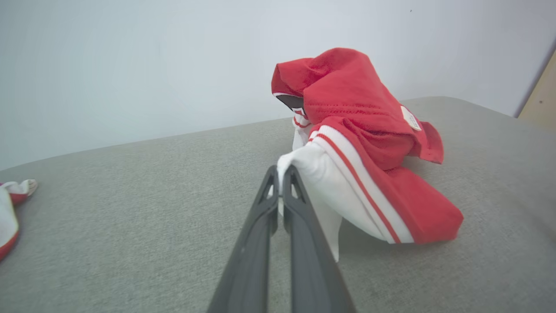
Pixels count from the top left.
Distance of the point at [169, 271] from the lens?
16 cm
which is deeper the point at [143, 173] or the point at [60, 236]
the point at [143, 173]
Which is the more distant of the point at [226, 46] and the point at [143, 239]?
the point at [226, 46]
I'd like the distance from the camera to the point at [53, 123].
43 cm
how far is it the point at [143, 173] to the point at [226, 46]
36 cm
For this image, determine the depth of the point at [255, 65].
51 cm
